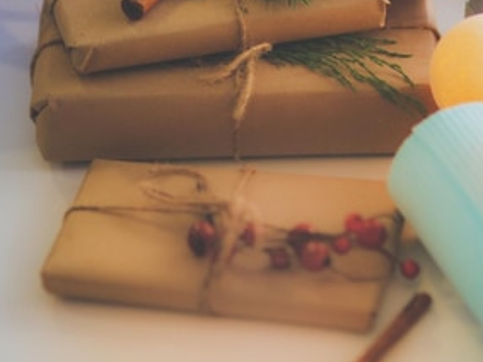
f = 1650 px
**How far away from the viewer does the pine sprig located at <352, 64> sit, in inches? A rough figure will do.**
Close to 33 in.

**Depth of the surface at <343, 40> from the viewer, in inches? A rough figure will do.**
Its depth is about 33 in.

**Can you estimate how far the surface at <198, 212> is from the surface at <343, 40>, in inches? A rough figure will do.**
5 in

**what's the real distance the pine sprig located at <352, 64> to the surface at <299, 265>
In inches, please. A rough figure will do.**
That's roughly 5 in.

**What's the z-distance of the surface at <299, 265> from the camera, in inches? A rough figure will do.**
30 in, roughly.

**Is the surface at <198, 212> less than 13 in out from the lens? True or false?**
false

